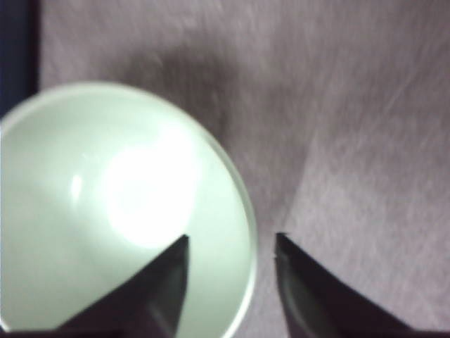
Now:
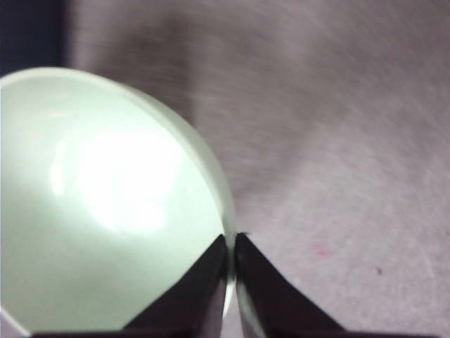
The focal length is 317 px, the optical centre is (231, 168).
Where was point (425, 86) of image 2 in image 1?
[388, 118]
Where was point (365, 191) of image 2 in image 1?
[345, 233]
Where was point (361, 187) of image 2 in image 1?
[341, 229]
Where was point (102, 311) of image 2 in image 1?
out of view
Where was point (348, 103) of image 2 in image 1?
[312, 143]
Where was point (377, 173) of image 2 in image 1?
[355, 213]
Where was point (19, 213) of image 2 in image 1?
out of view
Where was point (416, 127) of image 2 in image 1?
[387, 160]
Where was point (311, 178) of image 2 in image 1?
[286, 223]
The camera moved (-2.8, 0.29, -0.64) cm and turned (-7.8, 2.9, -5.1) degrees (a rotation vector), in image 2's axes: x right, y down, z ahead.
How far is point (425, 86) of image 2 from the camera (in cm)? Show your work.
Same point in image 1: (388, 118)
Lens distortion: small
Without the rotation = (388, 118) rotated by (7.8, -2.9, 5.1) degrees = (378, 88)
Parallax in x = 378 − 425 = -47 px
Pixels from centre = 378 − 231 = 147 px
Depth = (focal length × move right − pixels from centre × move ahead) / parallax = (317 × (-2.8) − 147 × (-0.64)) / (-47) = (-887.6 − (-94.08)) / (-47) = -793.52 / (-47) = 16.9 cm
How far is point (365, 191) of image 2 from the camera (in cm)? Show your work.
Same point in image 1: (345, 233)
Lens distortion: small
Without the rotation = (345, 233) rotated by (7.8, -2.9, 5.1) degrees = (321, 197)
Parallax in x = 321 − 365 = -44 px
Pixels from centre = 321 − 231 = 90 px
Depth = (focal length × move right − pixels from centre × move ahead) / parallax = (317 × (-2.8) − 90 × (-0.64)) / (-44) = (-887.6 − (-57.6)) / (-44) = -830 / (-44) = 18.9 cm
